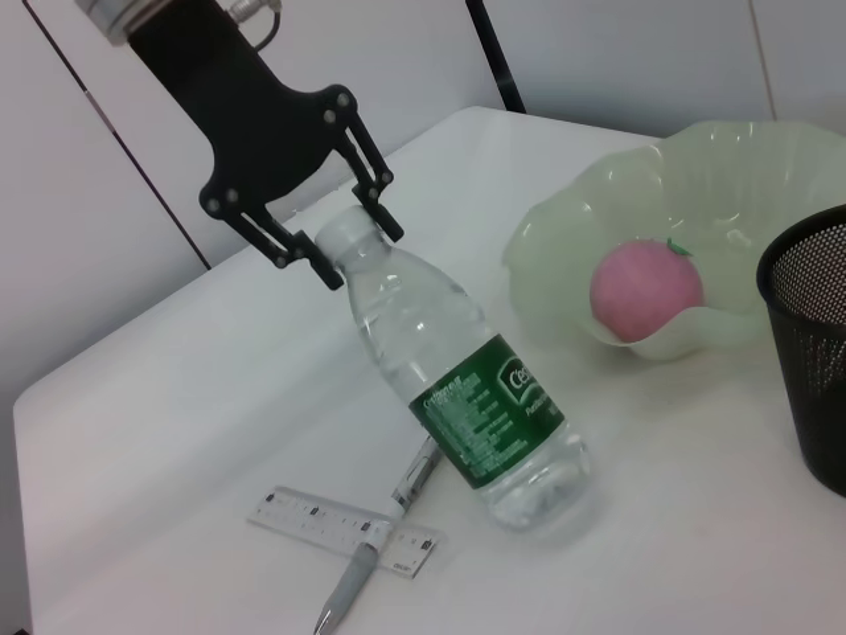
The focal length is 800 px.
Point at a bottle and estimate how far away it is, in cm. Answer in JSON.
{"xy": [465, 401], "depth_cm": 36.3}
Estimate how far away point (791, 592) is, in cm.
32.8
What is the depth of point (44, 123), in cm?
75.9
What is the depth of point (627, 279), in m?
0.444
